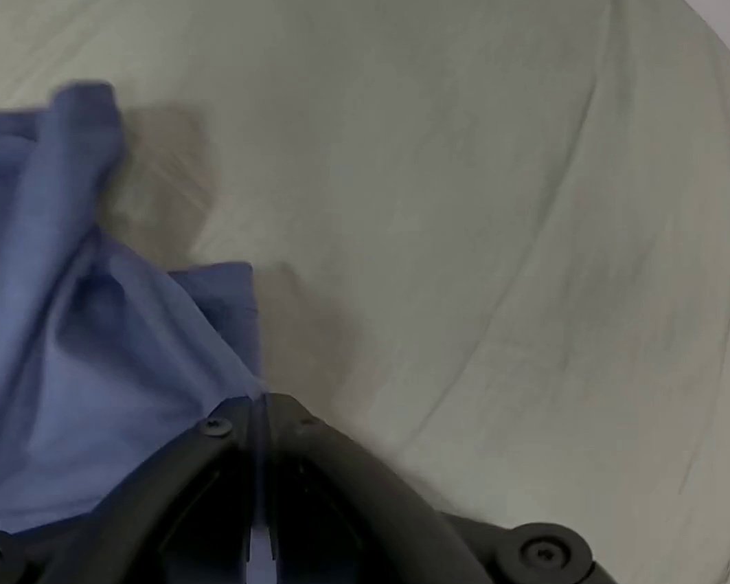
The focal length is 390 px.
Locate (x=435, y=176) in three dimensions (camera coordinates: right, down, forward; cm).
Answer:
(3.9, -6.0, 20.2)

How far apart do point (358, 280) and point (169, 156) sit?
0.360 ft

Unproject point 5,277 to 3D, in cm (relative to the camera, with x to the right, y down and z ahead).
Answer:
(-14.7, 0.0, 11.4)

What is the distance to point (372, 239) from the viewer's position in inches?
7.29

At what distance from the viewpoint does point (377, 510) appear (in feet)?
0.218

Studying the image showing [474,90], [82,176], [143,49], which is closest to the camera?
[82,176]

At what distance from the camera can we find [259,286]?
6.58 inches

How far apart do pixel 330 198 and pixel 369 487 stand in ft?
0.458

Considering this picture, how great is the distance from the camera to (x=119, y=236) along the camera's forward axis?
0.152 meters

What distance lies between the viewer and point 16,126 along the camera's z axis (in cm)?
12.2

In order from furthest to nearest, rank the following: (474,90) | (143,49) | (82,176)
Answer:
(474,90) → (143,49) → (82,176)

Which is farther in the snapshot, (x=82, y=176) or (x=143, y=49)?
(x=143, y=49)

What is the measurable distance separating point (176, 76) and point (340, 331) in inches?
6.36

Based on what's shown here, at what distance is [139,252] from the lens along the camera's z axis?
15.4 centimetres

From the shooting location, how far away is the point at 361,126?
19.5cm

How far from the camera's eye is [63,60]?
0.154 m

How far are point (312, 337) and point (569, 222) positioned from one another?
170mm

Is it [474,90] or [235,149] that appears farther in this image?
[474,90]

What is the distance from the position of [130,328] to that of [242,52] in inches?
6.45

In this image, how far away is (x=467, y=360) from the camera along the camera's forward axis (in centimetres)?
18.8

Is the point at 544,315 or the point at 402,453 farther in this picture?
the point at 544,315

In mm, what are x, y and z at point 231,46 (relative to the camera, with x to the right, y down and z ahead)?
(-71, -142, 185)

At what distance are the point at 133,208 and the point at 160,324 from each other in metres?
0.062
